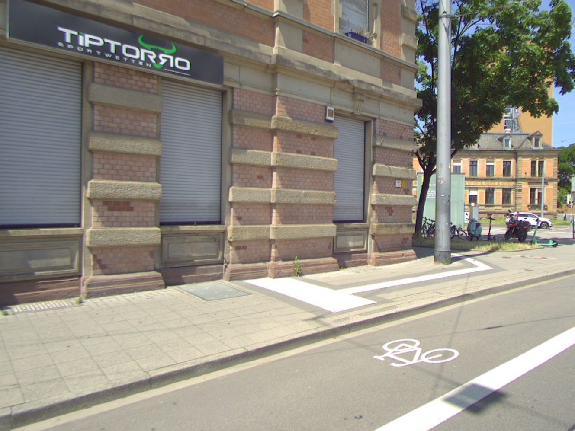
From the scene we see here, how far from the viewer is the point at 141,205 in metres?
6.87

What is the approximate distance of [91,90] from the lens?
6.32 metres

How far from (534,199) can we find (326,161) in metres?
66.6

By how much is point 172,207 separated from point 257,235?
63.4 inches

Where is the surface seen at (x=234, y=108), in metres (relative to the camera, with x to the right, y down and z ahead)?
(-0.94, -1.85, 7.76)

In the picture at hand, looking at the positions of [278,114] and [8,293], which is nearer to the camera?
[8,293]

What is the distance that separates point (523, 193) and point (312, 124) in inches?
2594

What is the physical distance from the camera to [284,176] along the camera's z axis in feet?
27.4

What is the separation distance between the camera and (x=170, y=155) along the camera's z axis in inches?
290

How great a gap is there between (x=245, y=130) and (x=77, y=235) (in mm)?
3257

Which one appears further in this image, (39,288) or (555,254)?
(555,254)

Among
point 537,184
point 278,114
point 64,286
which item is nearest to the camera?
point 64,286

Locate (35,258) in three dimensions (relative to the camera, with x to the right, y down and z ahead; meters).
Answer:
(-3.41, 0.55, 6.11)

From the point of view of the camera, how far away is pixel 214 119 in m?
7.87

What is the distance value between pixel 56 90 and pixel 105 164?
46.5 inches

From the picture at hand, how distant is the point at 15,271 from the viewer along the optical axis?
19.6 ft

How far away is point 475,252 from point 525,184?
2322 inches

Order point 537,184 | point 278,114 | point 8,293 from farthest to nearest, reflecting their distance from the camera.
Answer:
point 537,184
point 278,114
point 8,293

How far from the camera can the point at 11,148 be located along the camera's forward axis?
6.04 metres

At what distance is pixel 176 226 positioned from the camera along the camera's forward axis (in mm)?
7262

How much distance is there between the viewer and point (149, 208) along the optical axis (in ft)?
22.8

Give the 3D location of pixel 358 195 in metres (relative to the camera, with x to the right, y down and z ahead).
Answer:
(1.67, -0.46, 10.02)

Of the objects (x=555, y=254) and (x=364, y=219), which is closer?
(x=364, y=219)
